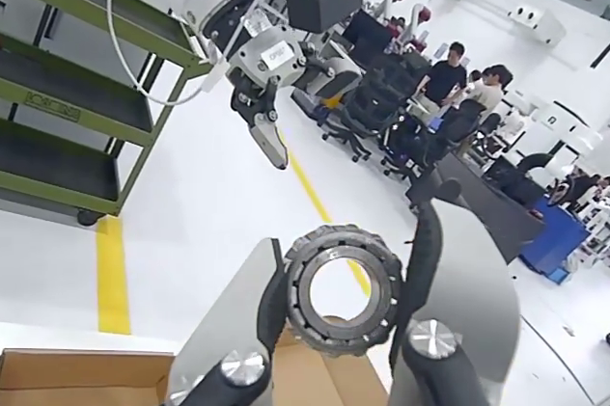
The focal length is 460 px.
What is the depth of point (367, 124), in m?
3.853
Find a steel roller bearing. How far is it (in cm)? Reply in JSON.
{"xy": [331, 335], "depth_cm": 12.1}
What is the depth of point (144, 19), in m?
1.359
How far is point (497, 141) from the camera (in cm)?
363.2
